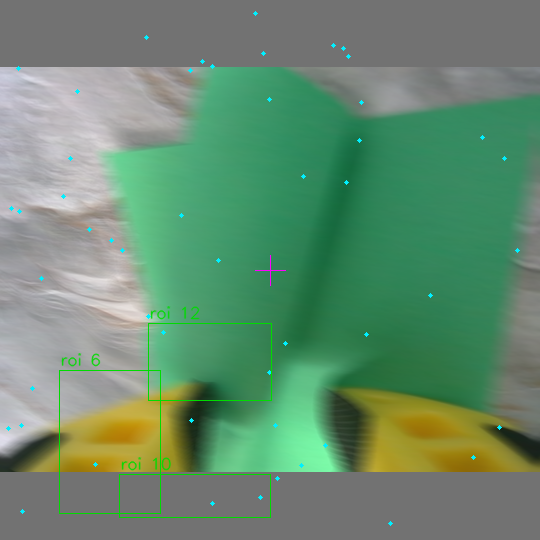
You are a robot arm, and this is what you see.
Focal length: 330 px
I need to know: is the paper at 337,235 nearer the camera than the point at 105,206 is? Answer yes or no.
yes

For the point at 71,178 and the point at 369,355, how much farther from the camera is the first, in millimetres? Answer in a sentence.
How much farther the point at 71,178 is than the point at 369,355 from the camera: 27 mm.

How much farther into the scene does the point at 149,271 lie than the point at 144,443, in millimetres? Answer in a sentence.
Depth-wise, the point at 149,271 exceeds the point at 144,443 by 44 mm.

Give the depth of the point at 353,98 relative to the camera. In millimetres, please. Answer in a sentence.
The point at 353,98 lies at roughly 60 mm from the camera.

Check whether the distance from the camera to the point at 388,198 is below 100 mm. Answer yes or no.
yes

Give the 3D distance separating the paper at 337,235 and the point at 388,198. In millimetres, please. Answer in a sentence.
A straight line from the paper at 337,235 to the point at 388,198 would be 13 mm long.

